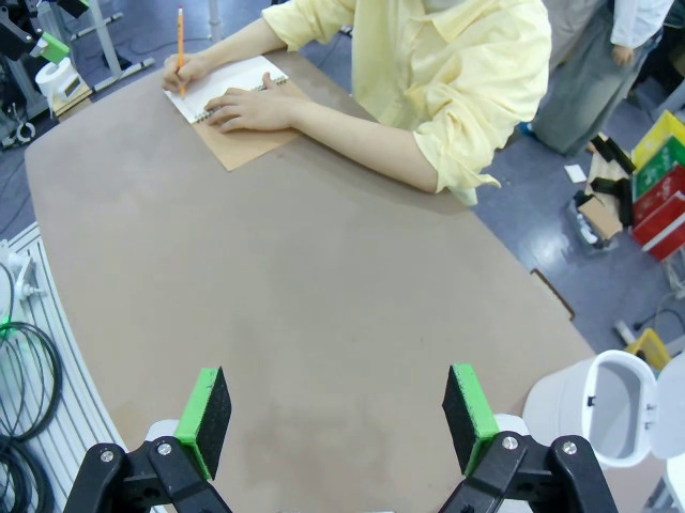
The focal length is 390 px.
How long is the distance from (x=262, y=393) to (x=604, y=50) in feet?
6.064

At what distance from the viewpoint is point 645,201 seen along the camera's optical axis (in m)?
1.686

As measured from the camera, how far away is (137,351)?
0.443 metres

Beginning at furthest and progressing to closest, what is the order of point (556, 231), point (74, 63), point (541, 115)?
1. point (74, 63)
2. point (541, 115)
3. point (556, 231)

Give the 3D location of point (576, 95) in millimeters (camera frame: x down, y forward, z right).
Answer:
(-844, 1541, 1152)

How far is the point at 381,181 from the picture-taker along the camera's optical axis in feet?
1.945

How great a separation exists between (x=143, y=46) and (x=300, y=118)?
2.399 m

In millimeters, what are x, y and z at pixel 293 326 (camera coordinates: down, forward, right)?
(75, 481, -61)

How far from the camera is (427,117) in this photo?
62.5 centimetres

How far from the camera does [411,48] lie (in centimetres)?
58.9

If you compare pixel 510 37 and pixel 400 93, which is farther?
pixel 400 93

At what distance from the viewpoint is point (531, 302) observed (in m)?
0.529

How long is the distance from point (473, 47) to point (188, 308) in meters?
0.543

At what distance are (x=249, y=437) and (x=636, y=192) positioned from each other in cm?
248.9

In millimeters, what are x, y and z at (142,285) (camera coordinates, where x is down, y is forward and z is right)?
(26, 481, -271)

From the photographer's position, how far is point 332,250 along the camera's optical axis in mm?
532

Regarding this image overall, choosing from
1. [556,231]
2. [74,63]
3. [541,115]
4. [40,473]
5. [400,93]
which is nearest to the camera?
[40,473]

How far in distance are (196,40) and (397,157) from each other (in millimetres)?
2367

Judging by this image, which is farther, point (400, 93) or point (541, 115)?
point (541, 115)

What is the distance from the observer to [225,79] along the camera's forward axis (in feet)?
2.194

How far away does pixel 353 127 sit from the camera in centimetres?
56.3

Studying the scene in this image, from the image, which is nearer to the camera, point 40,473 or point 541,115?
point 40,473

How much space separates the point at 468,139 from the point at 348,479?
0.480m
